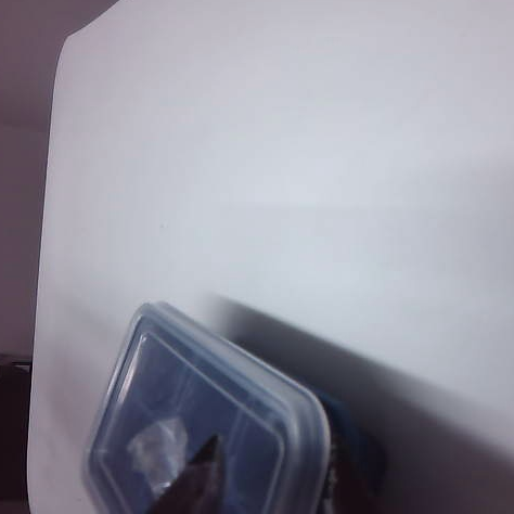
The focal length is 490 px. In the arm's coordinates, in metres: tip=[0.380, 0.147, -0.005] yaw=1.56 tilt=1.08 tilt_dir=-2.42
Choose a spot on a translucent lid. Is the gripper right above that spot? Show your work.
Translucent lid: pixel (183, 388)
Where the gripper would land: (427, 423)
Gap right in the picture ≈ -0.065 m
Gap up in the picture ≈ 0.004 m
Picture right, in the arm's axes = (cos(yaw), sin(yaw)) = (cos(1.56), sin(1.56)) = (0.011, 1.000)
Picture up, in the arm's axes = (-sin(yaw), cos(yaw)) = (-1.000, 0.011)
Move = gap right * picture right + gap up * picture up = -0.065 * (0.011, 1.000) + 0.004 * (-1.000, 0.011) = (-0.005, -0.065) m
Target = tip + move = (0.380, 0.147) + (-0.005, -0.065) = (0.375, 0.082) m
Length of the move = sqrt((-0.005)^2 + (-0.065)^2) = 0.065 m
Lined up (within 0.02 m)? 0.065 >= 0.02, so no
